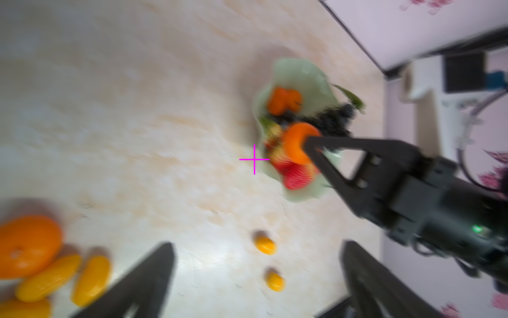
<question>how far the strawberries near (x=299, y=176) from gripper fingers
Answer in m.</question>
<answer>0.205 metres</answer>
